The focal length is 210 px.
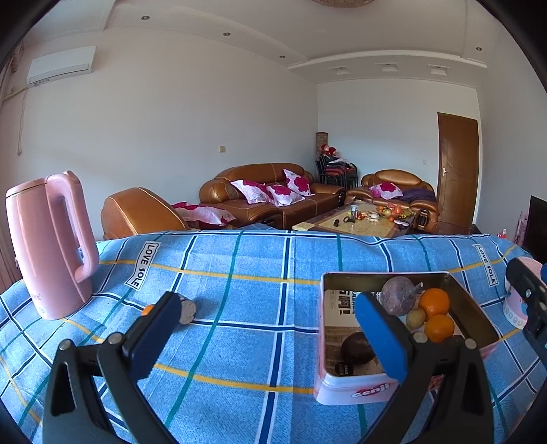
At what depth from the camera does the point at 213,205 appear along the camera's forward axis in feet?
7.112

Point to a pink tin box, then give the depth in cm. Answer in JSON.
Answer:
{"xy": [356, 393], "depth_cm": 11.5}

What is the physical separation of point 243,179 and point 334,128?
2.776m

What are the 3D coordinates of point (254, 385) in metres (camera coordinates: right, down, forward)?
(-0.011, 0.136, 0.152)

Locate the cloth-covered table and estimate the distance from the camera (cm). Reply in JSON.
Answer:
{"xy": [239, 273], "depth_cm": 29.7}

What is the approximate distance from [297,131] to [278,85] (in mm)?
961

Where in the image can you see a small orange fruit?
(148, 309)

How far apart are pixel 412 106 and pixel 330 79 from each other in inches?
71.64

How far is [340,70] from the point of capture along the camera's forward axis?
2964mm

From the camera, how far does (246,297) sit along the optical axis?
10.66 inches

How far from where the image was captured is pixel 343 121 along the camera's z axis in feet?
12.223

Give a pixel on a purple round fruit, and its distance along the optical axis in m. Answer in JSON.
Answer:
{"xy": [398, 295], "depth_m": 0.201}

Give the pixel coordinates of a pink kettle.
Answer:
(51,246)

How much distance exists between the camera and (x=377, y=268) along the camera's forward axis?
27.3 cm

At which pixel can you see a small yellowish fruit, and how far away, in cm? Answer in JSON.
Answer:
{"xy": [415, 318], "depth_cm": 18.3}

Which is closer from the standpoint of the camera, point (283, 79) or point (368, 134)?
point (283, 79)

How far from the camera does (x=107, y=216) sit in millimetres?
1179

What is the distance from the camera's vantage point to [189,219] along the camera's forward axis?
1.256 m

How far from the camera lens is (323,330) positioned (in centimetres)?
16.0

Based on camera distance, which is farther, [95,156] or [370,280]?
[95,156]

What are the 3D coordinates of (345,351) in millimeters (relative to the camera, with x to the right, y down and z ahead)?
(73, 111, 164)

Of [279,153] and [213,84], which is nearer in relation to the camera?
[213,84]

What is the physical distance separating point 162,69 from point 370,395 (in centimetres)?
286.6
